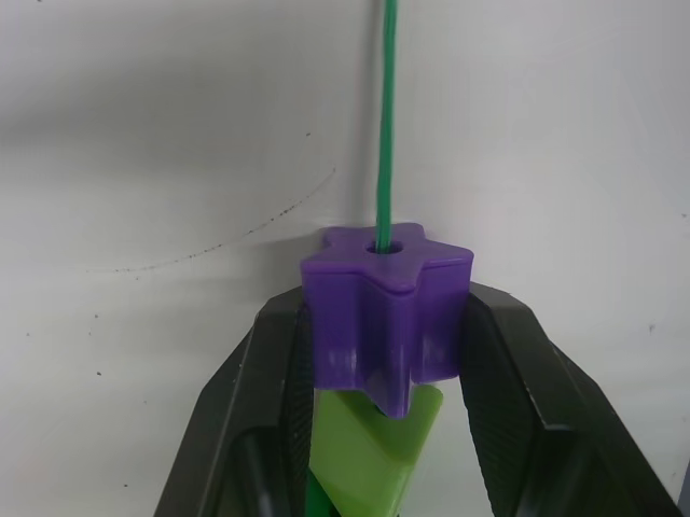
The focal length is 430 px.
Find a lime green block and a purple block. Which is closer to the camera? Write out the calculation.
Lime green block: at (364, 451), depth ≈ 10.1 cm
Purple block: at (386, 311), depth ≈ 7.5 cm
Comparison: 7.5 < 10.1
Closer to the camera: purple block
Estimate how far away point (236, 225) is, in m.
0.099
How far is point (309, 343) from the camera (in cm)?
8.2
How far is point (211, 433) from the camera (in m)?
0.060
